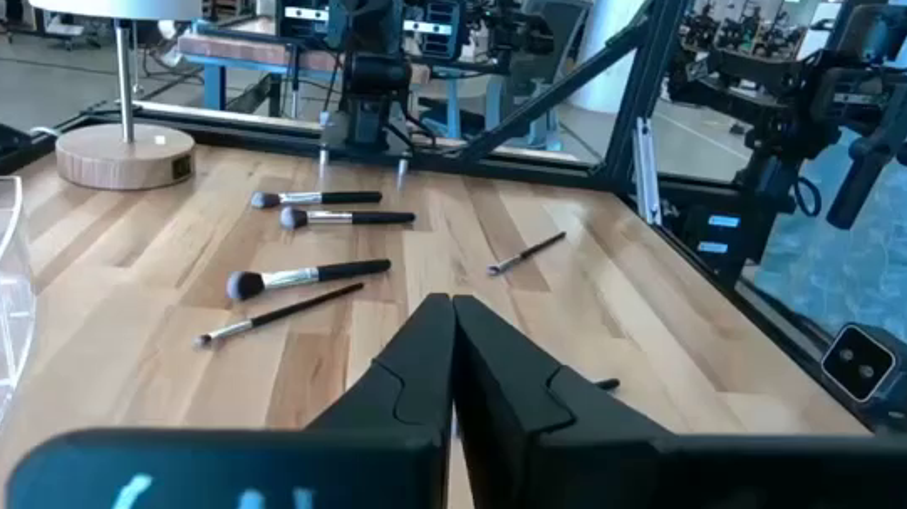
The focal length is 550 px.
If the robot was trying to centre the silver ferrule seen at (292, 277), did its aim overshoot to the right?
yes
Which vertical line of a 3x3 composition grid lies farther from the makeup brush seen at (247, 283): right or left?
right
Could the gripper sweep through the whole left half of the photo and hit the makeup brush seen at (247, 283)?
yes
